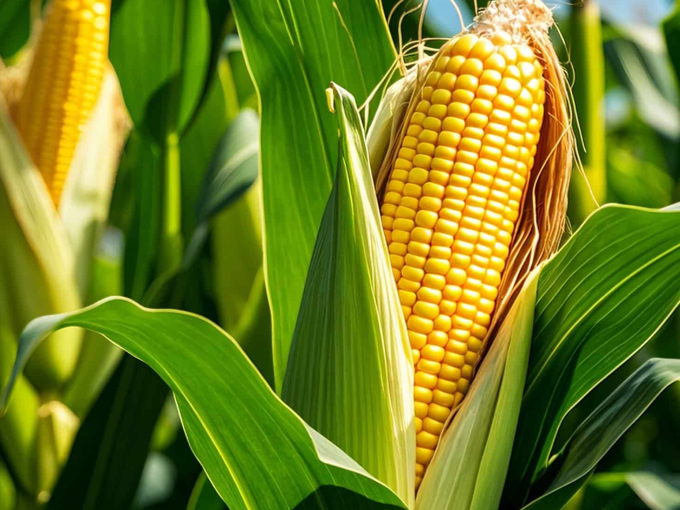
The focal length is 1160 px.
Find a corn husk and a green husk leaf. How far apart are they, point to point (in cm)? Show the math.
Corn husk: pixel (33, 255), depth ≈ 59.2 cm
Green husk leaf: pixel (354, 325), depth ≈ 38.9 cm
Offset across the image ≈ 14.3 cm
Depth offset = 59.2 - 38.9 = 20.3 cm
Distance = √(offset across the image² + depth offset²) = √(14.3² + 20.3²) = 24.8 cm
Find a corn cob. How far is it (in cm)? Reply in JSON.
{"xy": [467, 196], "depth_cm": 42.5}
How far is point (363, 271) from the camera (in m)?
0.385
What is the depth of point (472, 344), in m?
0.427
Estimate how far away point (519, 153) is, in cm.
43.5
